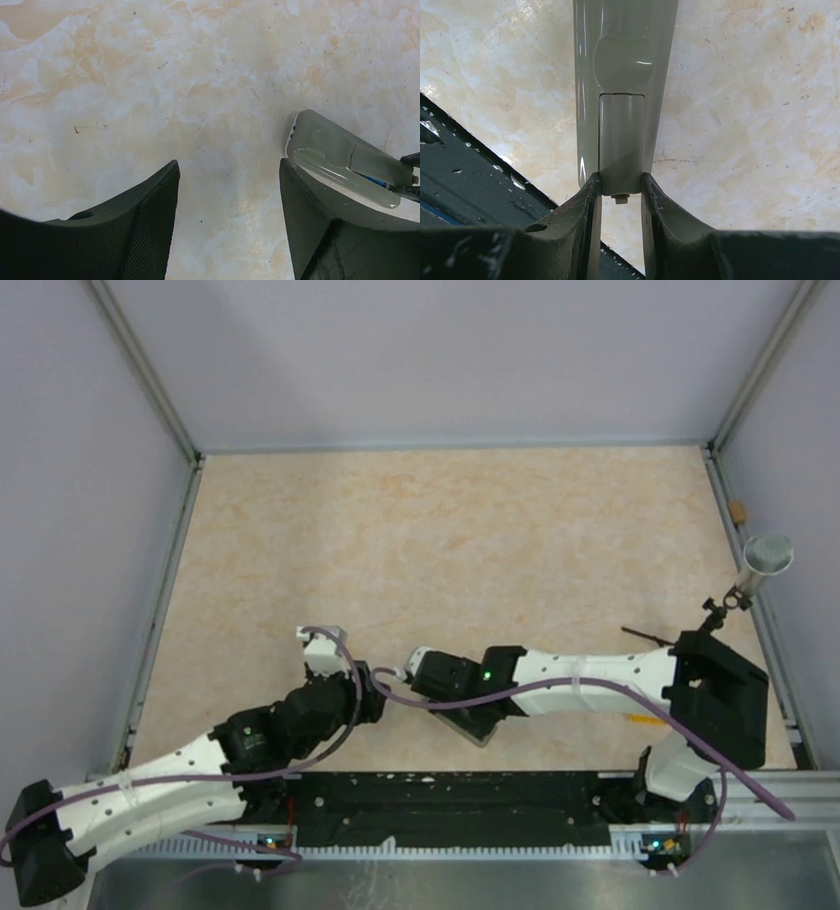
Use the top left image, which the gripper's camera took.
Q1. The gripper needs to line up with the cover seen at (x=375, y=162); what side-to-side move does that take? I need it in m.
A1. right: 0.128 meters

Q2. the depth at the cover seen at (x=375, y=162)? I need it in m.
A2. 0.239 meters

